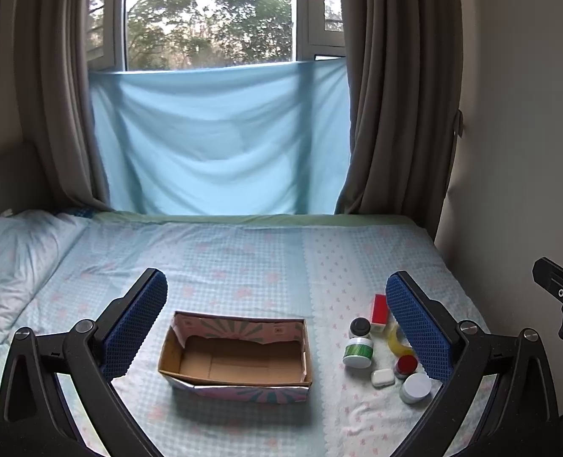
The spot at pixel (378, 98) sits 801 mm from the camera.
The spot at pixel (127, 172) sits 1197 mm from the camera.
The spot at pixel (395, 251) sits 882 mm from the camera.
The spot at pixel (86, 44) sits 787 mm from the camera.
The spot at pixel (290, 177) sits 1221 mm from the camera.
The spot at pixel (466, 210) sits 864 mm from the camera.
